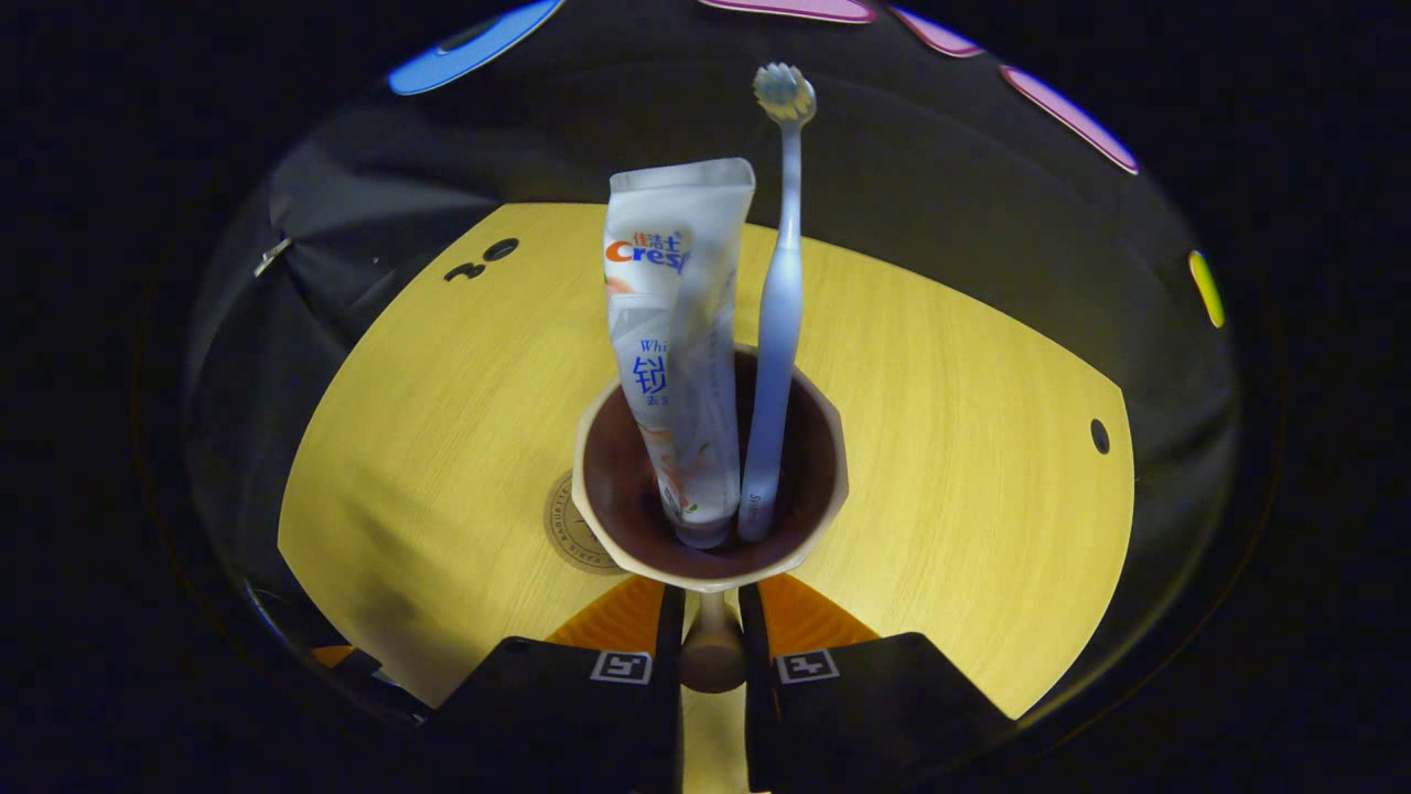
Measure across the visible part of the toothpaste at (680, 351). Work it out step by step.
True size: about 3.1 cm
Opposite edges: (613, 348), (732, 354)
Size in pixels = sqrt((732 - 613)^2 + (354 - 348)^2) = 119 px
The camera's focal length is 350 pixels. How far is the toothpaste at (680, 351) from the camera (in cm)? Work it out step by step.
Distance from the camera = focal length * true size / size in pixels = 350 * 3.1 / 119 = 9.1 cm
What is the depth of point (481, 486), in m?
0.25
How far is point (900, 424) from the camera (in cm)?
26.7
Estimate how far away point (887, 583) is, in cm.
20.9
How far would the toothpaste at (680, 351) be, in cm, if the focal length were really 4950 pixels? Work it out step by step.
Distance from the camera = focal length * true size / size in pixels = 4950 * 3.1 / 119 = 128.9 cm
